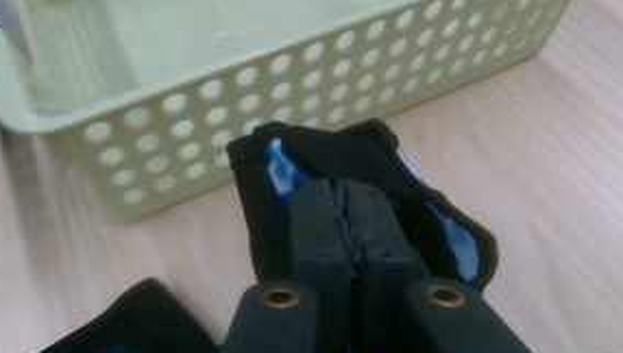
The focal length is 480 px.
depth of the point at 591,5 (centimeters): 32.8
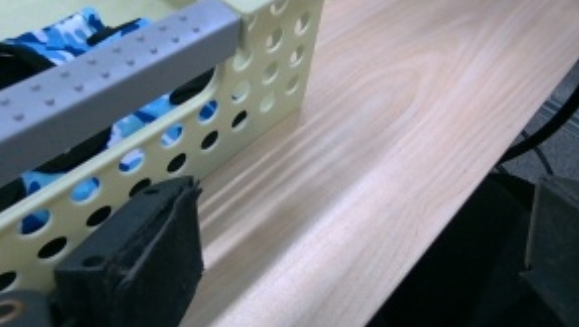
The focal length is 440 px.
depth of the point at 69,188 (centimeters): 11.8
